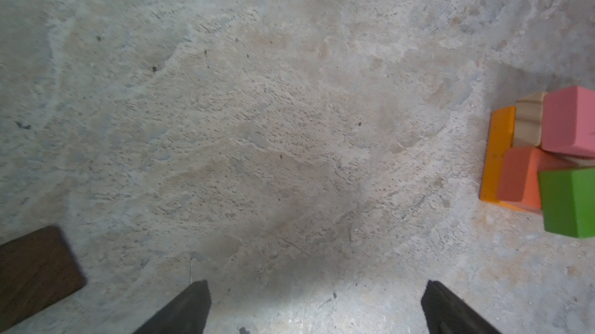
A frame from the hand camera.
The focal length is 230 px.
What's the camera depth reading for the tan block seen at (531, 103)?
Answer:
roughly 5.2 inches
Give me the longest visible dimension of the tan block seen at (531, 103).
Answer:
roughly 1.1 inches
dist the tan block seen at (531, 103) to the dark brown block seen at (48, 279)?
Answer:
roughly 10.0 inches
